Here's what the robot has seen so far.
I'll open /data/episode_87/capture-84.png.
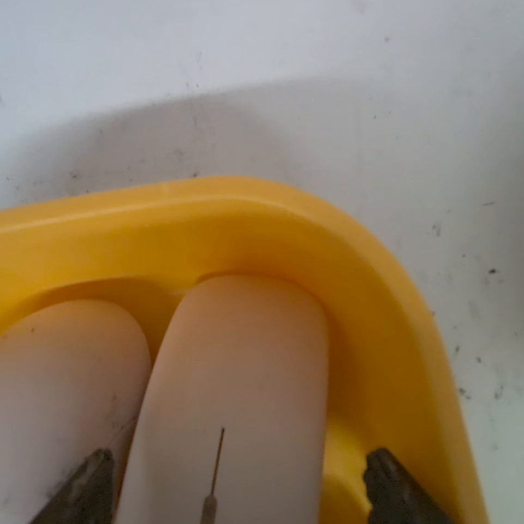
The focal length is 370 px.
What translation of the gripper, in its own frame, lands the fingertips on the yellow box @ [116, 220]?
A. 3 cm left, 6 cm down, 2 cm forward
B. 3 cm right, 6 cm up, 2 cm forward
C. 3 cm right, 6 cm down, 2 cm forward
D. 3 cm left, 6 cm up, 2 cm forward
D.
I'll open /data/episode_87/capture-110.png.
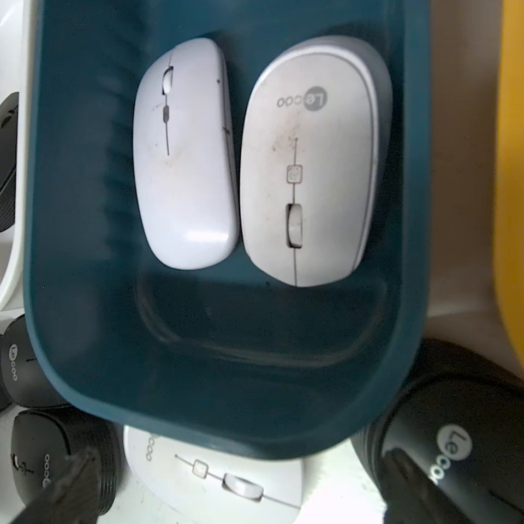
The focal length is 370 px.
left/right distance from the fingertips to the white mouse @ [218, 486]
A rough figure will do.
1 cm left
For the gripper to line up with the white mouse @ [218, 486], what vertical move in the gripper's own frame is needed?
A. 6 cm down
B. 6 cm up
A.
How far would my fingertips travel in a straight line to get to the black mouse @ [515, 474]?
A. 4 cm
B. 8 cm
B.
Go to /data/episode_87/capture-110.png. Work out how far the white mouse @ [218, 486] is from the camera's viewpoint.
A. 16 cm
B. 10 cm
A.
